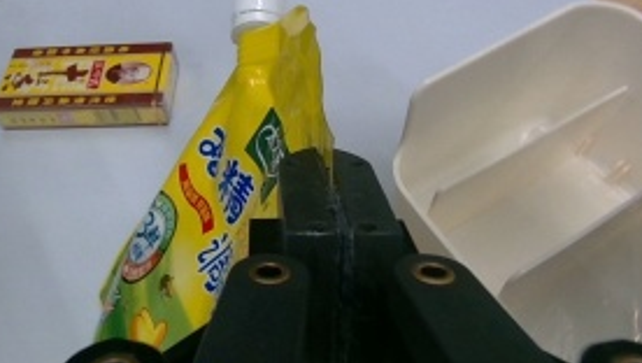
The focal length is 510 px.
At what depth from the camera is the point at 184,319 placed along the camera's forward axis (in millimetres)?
183

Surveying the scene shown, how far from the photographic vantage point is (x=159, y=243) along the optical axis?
20.1 centimetres

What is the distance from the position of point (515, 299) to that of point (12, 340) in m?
0.262

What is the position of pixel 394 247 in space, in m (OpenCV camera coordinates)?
(0.012, 0.011, 0.083)

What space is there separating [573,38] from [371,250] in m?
0.248

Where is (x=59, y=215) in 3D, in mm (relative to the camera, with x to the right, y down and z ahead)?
(-164, 21, 304)

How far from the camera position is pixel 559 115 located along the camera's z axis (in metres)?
0.320

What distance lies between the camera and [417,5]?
405mm

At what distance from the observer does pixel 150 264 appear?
202mm

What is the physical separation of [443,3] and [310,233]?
1.208ft

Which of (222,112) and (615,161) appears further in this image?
(615,161)

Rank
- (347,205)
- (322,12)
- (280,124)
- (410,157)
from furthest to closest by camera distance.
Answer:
(322,12) → (410,157) → (280,124) → (347,205)

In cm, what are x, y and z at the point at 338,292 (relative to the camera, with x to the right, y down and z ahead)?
(0.3, 1.8, 8.5)

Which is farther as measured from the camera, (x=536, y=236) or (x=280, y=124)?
(x=536, y=236)

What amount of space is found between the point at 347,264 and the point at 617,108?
26.2cm

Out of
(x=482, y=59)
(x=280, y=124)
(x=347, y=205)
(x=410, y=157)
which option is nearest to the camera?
(x=347, y=205)

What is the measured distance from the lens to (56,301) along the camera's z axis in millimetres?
275

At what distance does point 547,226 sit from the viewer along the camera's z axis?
0.975ft

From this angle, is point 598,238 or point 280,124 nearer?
point 280,124

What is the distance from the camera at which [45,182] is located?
1.037 ft

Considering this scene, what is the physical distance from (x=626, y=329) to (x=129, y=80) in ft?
1.058

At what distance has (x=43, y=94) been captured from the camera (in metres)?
0.325

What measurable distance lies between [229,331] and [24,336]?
0.263m
